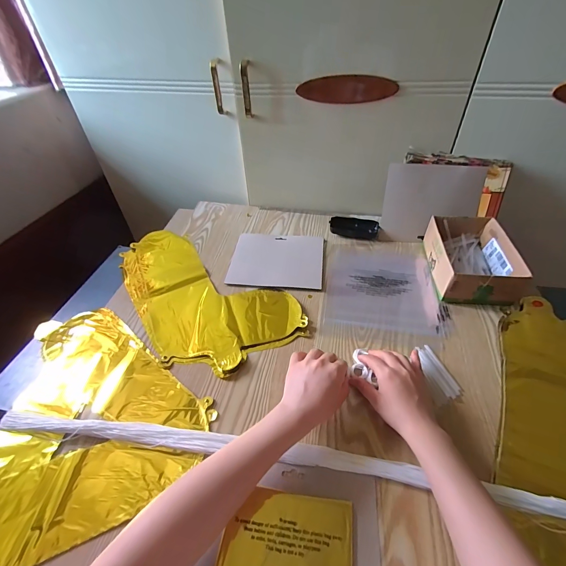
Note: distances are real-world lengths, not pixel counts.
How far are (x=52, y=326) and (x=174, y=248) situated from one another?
0.912 feet

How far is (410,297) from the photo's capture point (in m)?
0.582

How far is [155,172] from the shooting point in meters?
1.135

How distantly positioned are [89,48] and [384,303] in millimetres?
1316

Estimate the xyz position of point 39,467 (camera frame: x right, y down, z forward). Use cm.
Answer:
(-31.0, 23.4, 39.3)

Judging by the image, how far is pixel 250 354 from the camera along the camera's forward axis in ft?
1.644

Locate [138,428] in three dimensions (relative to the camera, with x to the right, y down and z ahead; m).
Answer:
(-0.192, 0.194, 0.412)

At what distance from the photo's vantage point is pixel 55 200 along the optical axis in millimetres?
1036

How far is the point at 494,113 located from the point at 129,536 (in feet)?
2.773

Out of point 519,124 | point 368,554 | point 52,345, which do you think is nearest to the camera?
point 368,554

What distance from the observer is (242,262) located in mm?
668

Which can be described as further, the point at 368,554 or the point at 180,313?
the point at 180,313

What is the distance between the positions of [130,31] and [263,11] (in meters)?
0.913

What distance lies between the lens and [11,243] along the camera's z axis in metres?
0.839

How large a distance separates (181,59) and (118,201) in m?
0.779

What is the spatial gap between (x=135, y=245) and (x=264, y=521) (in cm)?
60.5

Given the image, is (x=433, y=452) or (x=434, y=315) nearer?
(x=433, y=452)

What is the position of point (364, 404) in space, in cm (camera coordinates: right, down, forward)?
(11.6, 17.2, 43.8)

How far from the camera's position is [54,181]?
1015 millimetres

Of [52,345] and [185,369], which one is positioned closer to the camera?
[185,369]

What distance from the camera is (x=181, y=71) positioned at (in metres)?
1.365

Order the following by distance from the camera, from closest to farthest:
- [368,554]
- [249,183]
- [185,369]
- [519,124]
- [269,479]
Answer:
[368,554] → [269,479] → [185,369] → [519,124] → [249,183]

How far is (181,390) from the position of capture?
460 mm
